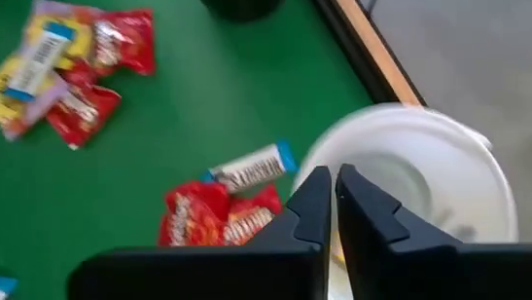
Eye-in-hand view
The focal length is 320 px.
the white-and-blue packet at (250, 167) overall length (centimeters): 7.7
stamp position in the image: stamp not found
